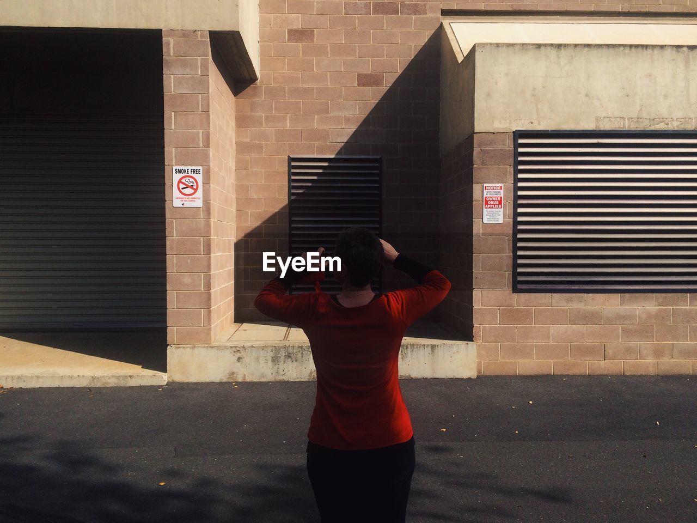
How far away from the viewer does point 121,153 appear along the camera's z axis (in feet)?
31.3

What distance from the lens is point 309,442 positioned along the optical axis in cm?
228

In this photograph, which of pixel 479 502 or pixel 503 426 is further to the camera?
pixel 503 426

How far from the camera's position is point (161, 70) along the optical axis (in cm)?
933

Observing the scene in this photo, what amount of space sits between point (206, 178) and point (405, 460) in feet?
18.0

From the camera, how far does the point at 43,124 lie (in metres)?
9.44

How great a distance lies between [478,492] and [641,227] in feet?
15.8

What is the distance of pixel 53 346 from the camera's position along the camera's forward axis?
27.0 feet

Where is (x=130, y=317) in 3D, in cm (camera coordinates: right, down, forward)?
(-370, 95, 959)

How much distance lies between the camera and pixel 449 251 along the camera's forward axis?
27.8 ft

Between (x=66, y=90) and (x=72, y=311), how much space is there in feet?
12.1

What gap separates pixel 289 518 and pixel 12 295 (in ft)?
26.1

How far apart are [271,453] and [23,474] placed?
188 centimetres

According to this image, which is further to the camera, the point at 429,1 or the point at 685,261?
the point at 429,1

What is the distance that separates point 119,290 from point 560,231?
7058 mm

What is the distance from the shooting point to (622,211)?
285 inches

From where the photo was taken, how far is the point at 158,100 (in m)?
9.42

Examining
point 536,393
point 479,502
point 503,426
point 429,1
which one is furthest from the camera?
point 429,1

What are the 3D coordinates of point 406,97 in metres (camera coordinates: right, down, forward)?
(0.93, -2.64, 9.09)

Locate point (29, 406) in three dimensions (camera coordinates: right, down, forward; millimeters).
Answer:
(-3400, 1545, 6008)

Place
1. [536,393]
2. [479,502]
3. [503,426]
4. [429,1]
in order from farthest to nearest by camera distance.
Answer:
[429,1], [536,393], [503,426], [479,502]

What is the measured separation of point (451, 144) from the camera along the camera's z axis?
8391mm

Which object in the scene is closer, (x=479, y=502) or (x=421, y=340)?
(x=479, y=502)
